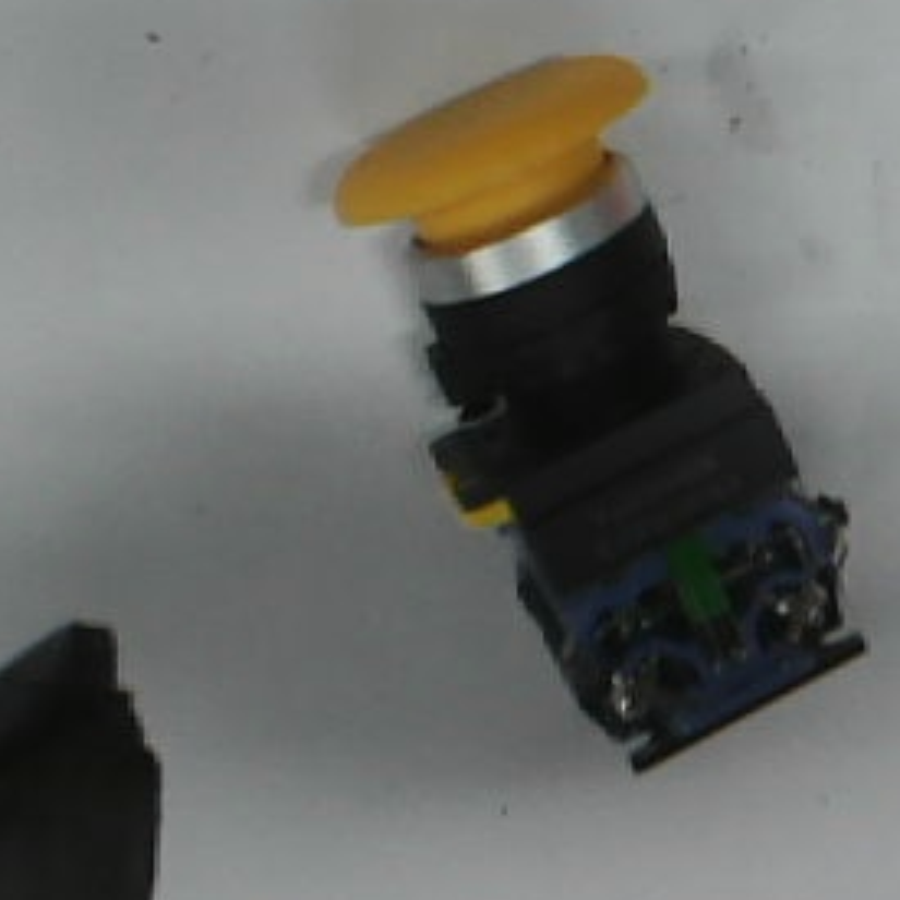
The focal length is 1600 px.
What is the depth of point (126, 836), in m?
0.107
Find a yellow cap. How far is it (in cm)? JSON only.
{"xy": [495, 162], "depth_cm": 17.5}
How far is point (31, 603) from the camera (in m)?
0.199
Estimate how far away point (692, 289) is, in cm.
21.2
